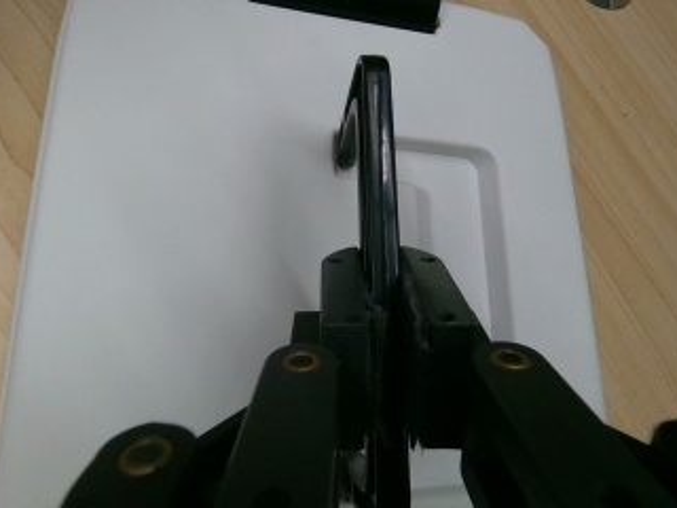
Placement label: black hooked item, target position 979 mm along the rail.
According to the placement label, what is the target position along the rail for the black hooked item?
979 mm
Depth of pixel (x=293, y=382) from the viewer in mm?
66
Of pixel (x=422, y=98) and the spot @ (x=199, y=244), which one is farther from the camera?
pixel (x=422, y=98)
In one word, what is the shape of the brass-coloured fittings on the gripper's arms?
Round
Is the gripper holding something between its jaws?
Yes, it is.
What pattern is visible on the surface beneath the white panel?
The surface shows a light brown wood grain.
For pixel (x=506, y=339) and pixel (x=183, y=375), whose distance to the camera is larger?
pixel (x=506, y=339)
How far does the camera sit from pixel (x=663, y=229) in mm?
208
